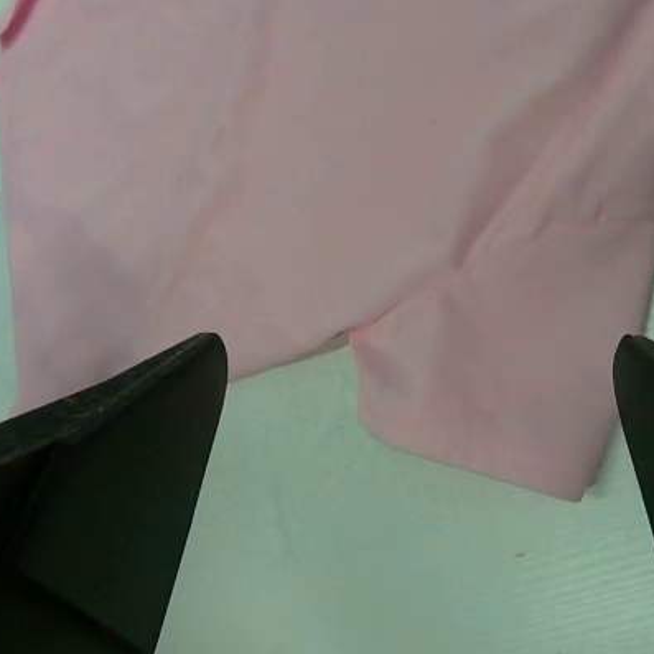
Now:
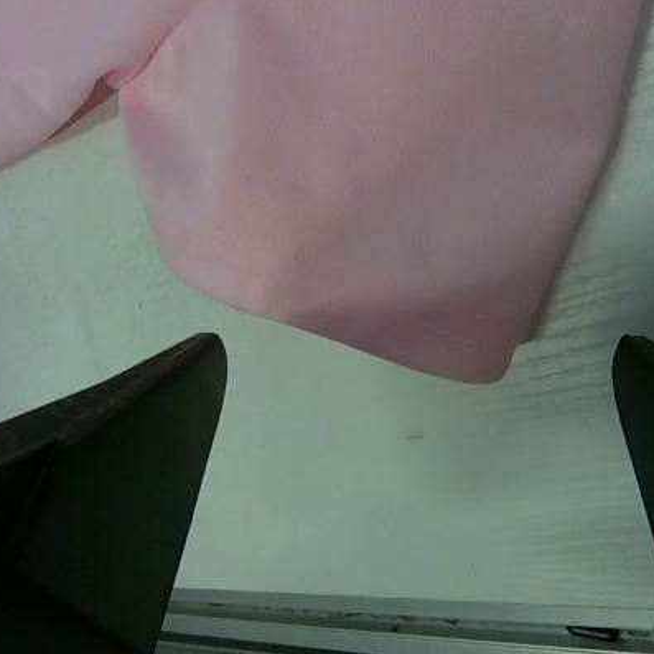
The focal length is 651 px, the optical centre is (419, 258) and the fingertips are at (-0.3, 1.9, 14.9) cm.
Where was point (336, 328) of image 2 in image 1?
[485, 467]
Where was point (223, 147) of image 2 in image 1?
[420, 372]
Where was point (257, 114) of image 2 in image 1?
[444, 355]
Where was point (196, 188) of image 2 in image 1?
[406, 391]
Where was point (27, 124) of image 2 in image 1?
[280, 351]
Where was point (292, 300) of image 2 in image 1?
[461, 452]
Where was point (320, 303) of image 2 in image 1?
[477, 453]
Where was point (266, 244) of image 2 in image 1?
[449, 423]
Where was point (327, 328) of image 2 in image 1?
[480, 467]
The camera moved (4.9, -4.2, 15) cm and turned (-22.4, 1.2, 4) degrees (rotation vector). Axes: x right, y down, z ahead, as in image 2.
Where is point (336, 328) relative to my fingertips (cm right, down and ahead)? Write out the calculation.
In image 1: (485, 467)
Lens distortion: small
Corrected for the turn = (485, 467) rotated by (22.4, -1.2, -4) degrees = (474, 201)
Parallax in x = 474 − 336 = 138 px
Pixels from centre = 474 − 419 = 55 px
Depth = (focal length × move right − pixels from centre × move ahead) ÷ parallax = (651 × 4.9 − 55 × 15) ÷ 138 = (3189.9 − 825) ÷ 138 = 2364.9 ÷ 138 = 17.1 cm
Right of the camera = (x − centre x) × depth ÷ focal length = (336 − 419) × 17.1 ÷ 651 = -2.2 cm
Down from the camera = (y − centre y) × depth ÷ focal length = (328 − 258) × 17.1 ÷ 651 = 1.8 cm
Offset = (right, down, depth) − fingertips = (-2.2, 1.8, 17.1) − (-0.3, 1.9, 14.9) = (-1.9, -0.1, 2.2) cm
Between the fingers? maybe
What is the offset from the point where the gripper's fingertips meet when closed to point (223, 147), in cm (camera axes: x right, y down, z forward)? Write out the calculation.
In image 1: (420, 372)
Lens distortion: small
Corrected for the turn = (420, 372) rotated by (22.4, -1.2, -4) degrees = (405, 114)
Parallax in x = 405 − 223 = 182 px
Pixels from centre = 405 − 419 = -14 px
Depth = (focal length × move right − pixels from centre × move ahead) ÷ parallax = (651 × 4.9 − (-14) × 15) ÷ 182 = (3189.9 − (-210)) ÷ 182 = 3399.9 ÷ 182 = 18.7 cm
Right of the camera = (x − centre x) × depth ÷ focal length = (223 − 419) × 18.7 ÷ 651 = -5.6 cm
Down from the camera = (y − centre y) × depth ÷ focal length = (147 − 258) × 18.7 ÷ 651 = -3.2 cm
Offset = (right, down, depth) − fingertips = (-5.6, -3.2, 18.7) − (-0.3, 1.9, 14.9) = (-5.3, -5.1, 3.8) cm
Between the fingers? no
